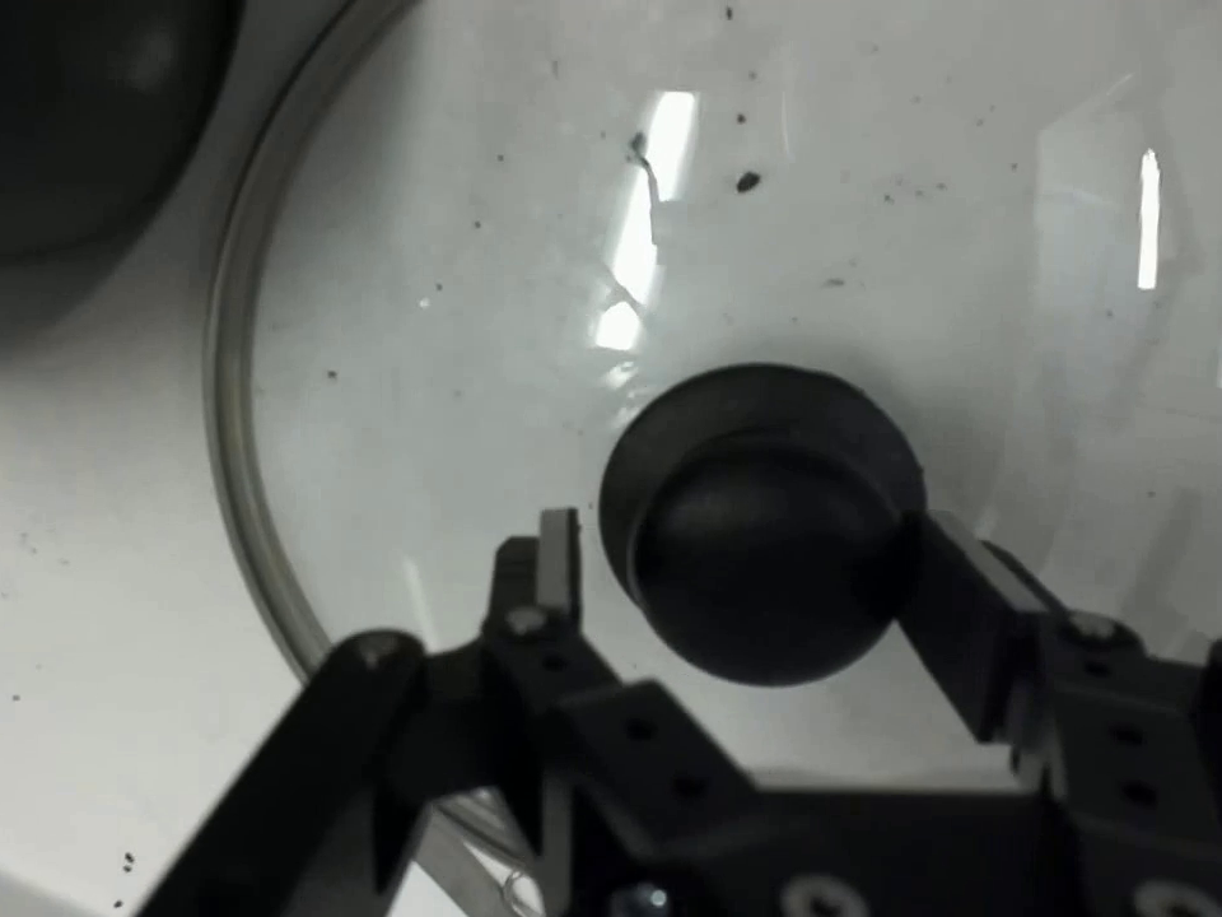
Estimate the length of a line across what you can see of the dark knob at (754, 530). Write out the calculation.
Real span ≈ 5.8 cm
Endpoints: (717, 677), (797, 368)
Span in pixels = √((797 - 717)² + (677 - 368)²) = 319 px
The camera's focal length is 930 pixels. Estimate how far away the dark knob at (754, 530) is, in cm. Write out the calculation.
Distance = focal length × real span / span in pixels = 930 × 5.8 / 319 = 16.9 cm
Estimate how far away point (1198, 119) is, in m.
0.173
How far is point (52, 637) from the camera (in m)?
0.262
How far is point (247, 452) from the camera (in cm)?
23.1
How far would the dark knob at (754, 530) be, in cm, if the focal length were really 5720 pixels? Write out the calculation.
Distance = focal length × real span / span in pixels = 5720 × 5.8 / 319 = 104.0 cm
